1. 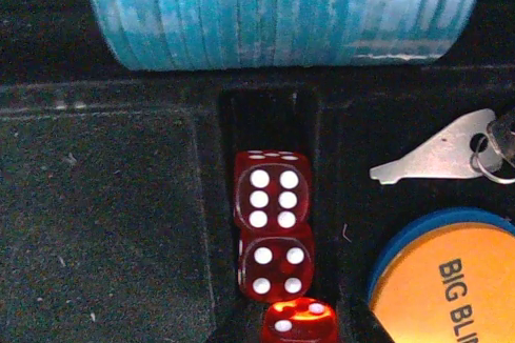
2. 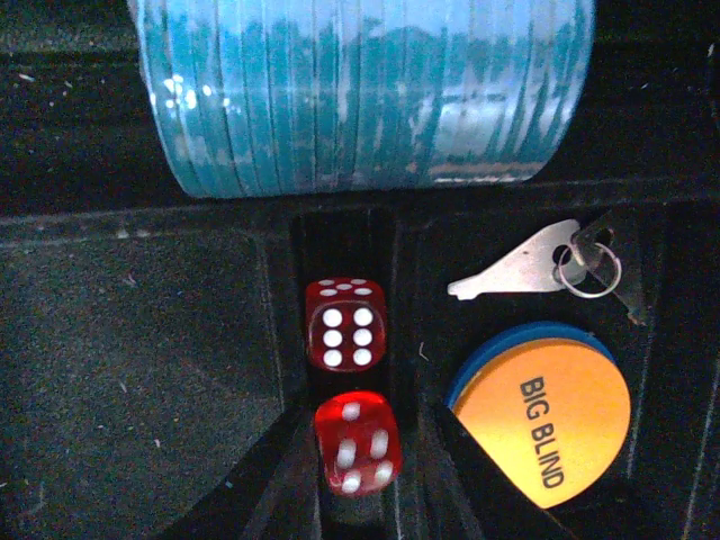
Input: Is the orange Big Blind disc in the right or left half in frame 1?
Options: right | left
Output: right
